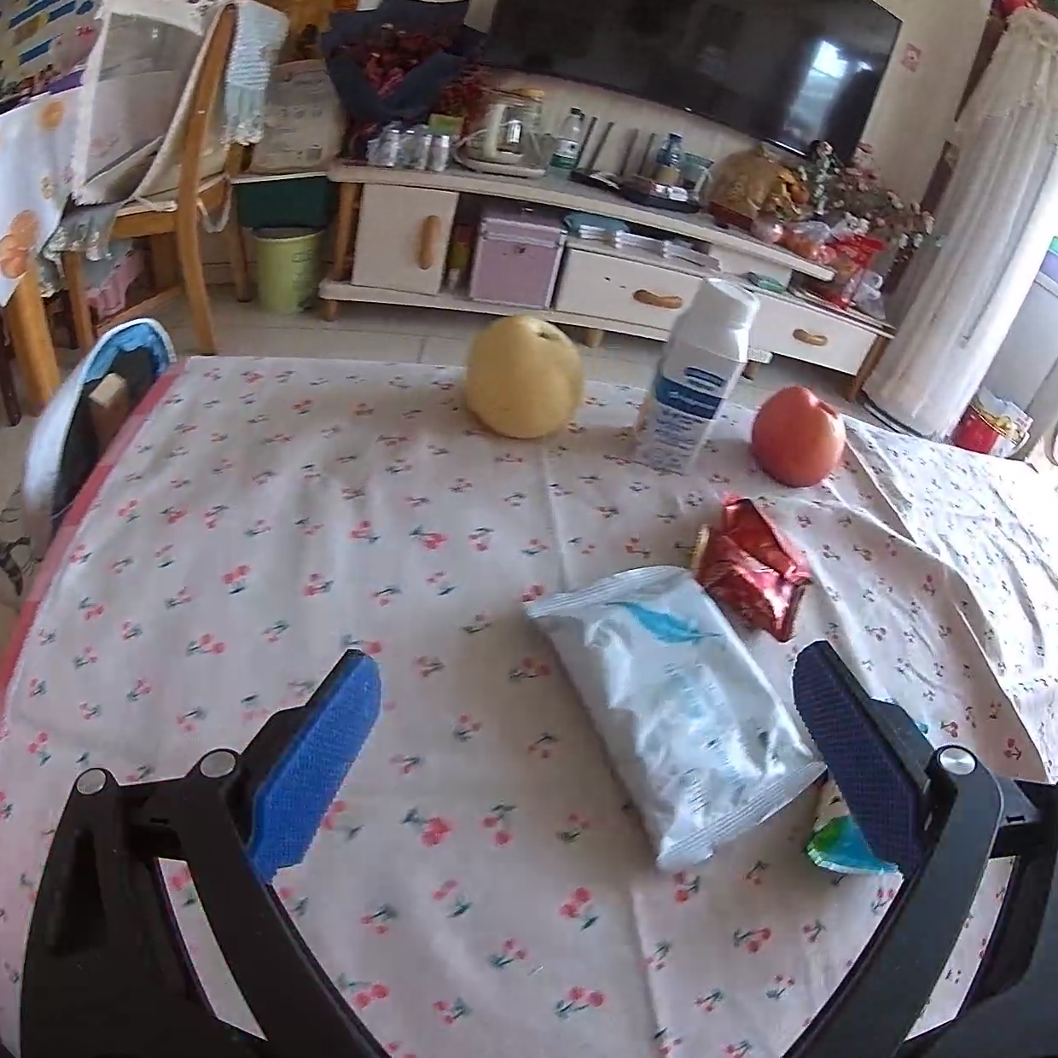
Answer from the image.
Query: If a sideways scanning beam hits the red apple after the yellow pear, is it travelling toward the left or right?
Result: right
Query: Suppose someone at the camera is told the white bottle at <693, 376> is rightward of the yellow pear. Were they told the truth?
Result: yes
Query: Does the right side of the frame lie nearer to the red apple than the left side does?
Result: yes
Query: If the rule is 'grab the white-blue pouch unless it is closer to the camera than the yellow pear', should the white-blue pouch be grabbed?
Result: no
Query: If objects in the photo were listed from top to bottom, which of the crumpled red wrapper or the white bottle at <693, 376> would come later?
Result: the crumpled red wrapper
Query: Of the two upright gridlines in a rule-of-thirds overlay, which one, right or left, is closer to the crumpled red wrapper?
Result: right
